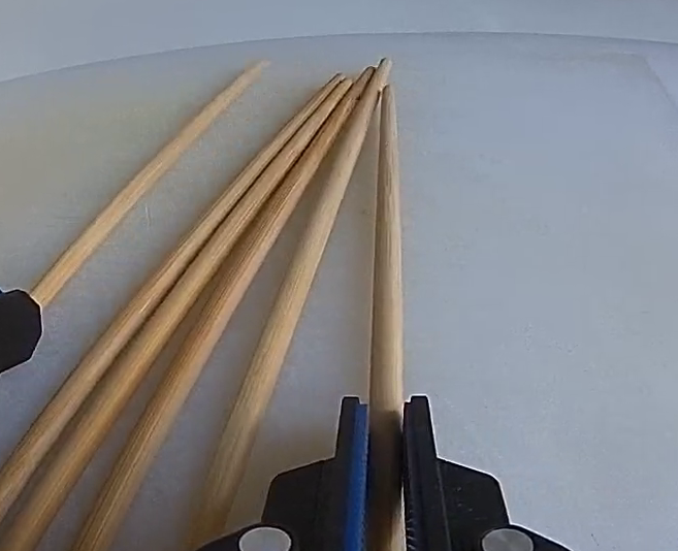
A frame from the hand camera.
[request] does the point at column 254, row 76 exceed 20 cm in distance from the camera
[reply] yes
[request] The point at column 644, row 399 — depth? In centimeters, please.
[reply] 12.8 cm
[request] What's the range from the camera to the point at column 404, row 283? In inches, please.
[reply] 6.2 in
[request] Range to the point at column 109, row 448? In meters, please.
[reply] 0.132 m
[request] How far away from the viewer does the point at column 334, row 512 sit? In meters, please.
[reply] 0.086 m
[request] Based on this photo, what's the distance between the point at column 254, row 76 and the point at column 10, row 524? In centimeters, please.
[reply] 18.0 cm
